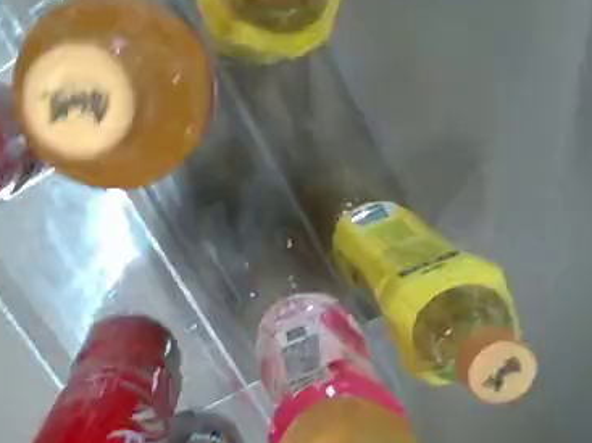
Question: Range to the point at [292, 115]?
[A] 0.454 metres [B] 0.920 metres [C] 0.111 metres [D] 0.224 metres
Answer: [A] 0.454 metres

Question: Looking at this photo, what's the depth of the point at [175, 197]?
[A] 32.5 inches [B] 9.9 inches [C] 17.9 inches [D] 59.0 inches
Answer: [C] 17.9 inches

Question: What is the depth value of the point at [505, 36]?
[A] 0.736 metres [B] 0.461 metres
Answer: [B] 0.461 metres

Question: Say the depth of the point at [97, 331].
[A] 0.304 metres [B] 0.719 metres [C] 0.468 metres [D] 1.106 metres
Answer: [A] 0.304 metres

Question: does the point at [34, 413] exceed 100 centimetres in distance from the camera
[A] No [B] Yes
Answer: [A] No

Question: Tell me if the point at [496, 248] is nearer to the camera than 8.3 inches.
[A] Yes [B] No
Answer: [B] No

